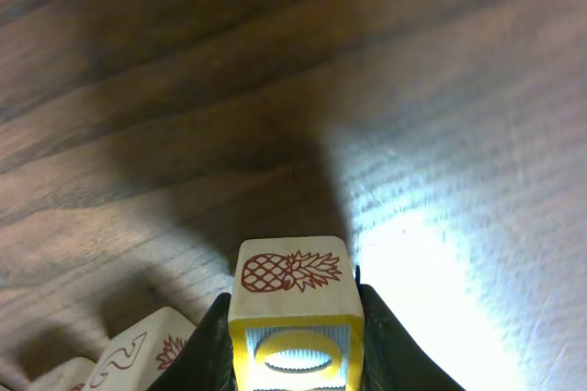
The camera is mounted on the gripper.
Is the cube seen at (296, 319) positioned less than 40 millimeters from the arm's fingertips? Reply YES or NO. YES
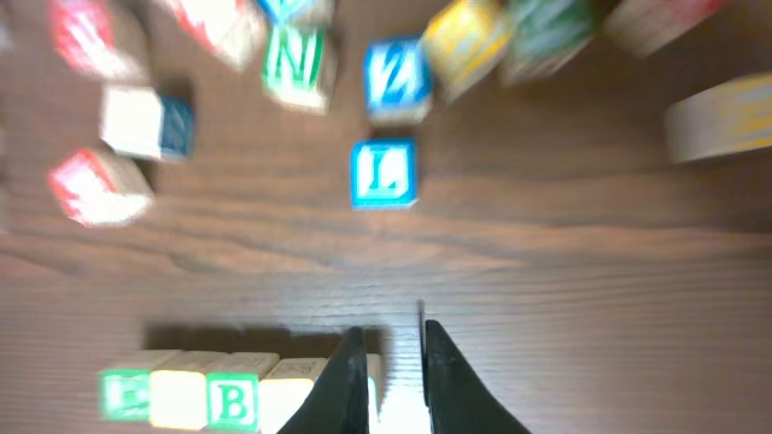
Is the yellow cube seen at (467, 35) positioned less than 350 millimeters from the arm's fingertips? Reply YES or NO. YES
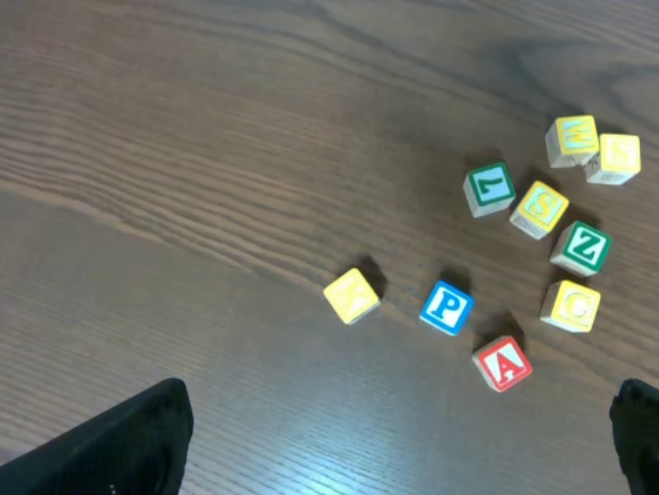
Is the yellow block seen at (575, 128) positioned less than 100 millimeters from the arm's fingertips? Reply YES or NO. NO
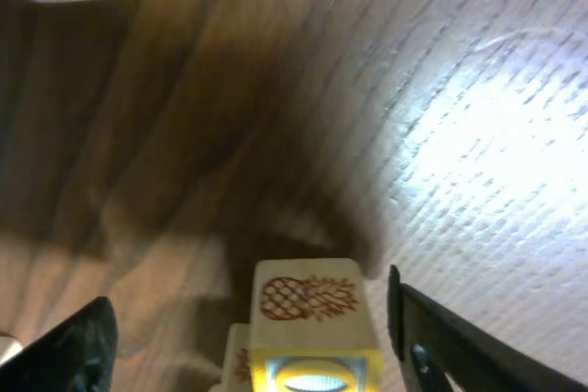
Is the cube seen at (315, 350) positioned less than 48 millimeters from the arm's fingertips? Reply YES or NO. YES
